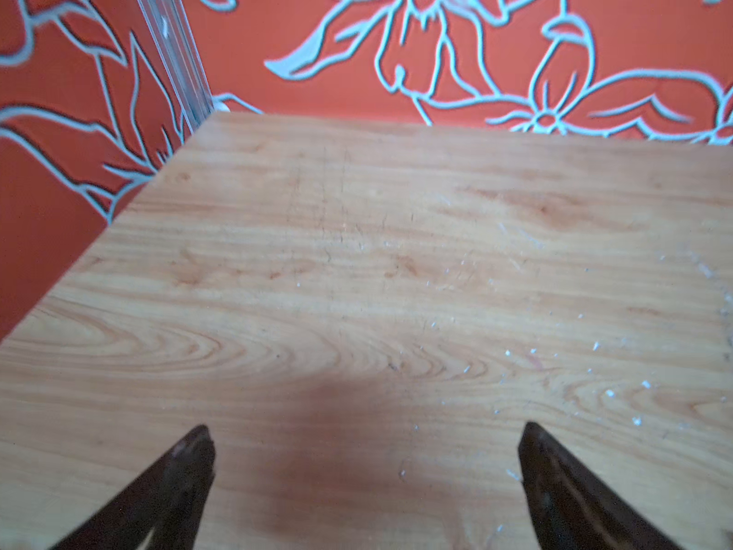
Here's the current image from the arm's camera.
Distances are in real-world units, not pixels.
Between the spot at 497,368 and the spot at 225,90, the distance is 19.5 inches.
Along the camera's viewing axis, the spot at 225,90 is 17.7 inches out.
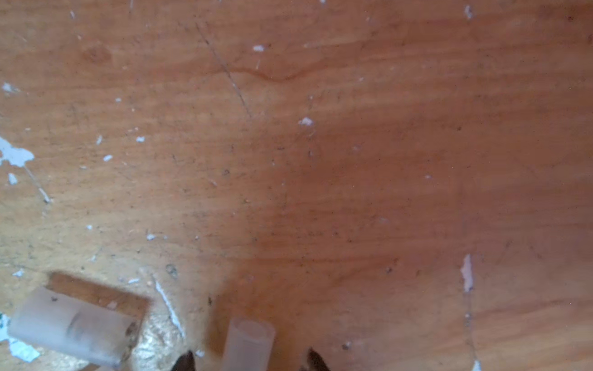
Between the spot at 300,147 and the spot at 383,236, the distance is 1.6 inches.
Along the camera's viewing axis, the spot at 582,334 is 4.9 inches out.
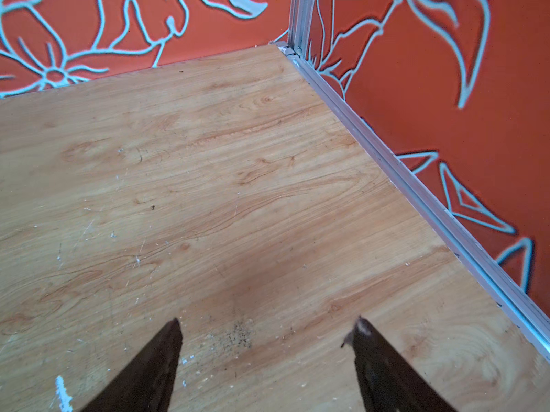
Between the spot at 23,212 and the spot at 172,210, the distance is 6.5 inches.
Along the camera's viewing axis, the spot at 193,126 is 13.0 inches out.
